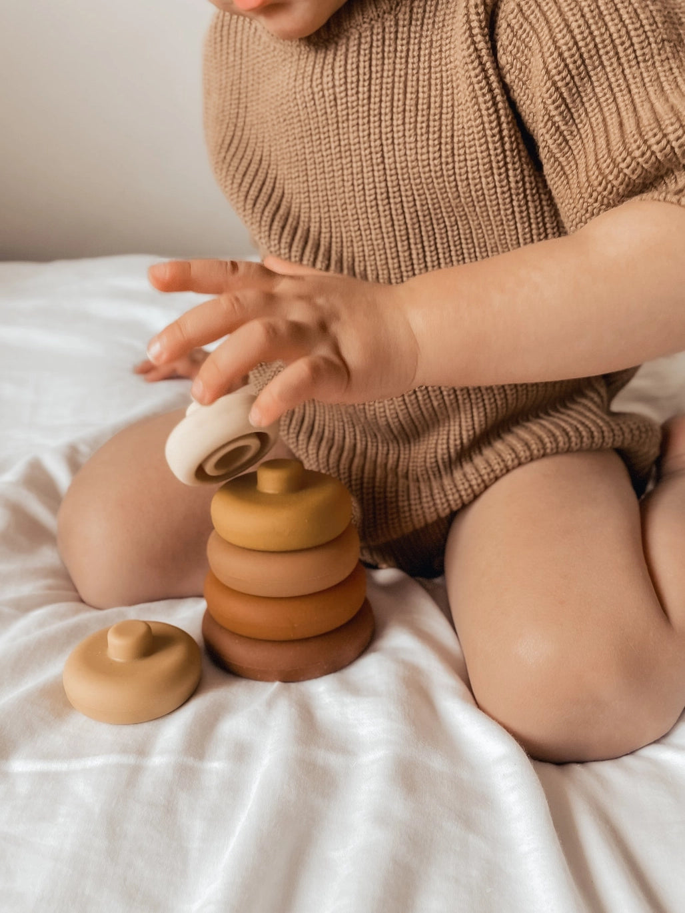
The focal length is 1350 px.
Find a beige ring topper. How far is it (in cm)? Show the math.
Pixel: (132, 672)
Edge pixels: (64, 686), (201, 658)
Size in pixels = sqrt((201 - 64)^2 + (686 - 658)^2) = 140 px
Real size ≈ 6.0 cm
Depth = focal length * real size / size in pixels = 1350 * 6.0 / 140 = 57.9 cm
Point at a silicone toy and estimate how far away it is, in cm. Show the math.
Pixel: (290, 543)
Edge pixels: (280, 459), (290, 680)
Size in pixels = sqrt((290 - 280)^2 + (680 - 459)^2) = 221 px
Real size ≈ 9.9 cm
Depth = focal length * real size / size in pixels = 1350 * 9.9 / 221 = 60.5 cm
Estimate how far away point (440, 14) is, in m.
0.628
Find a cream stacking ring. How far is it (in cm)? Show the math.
Pixel: (217, 441)
Edge pixels: (169, 465), (276, 421)
Size in pixels = sqrt((276 - 169)^2 + (465 - 421)^2) = 116 px
Real size ≈ 5.0 cm
Depth = focal length * real size / size in pixels = 1350 * 5.0 / 116 = 58.2 cm
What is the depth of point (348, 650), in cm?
61.5
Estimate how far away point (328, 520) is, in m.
0.603
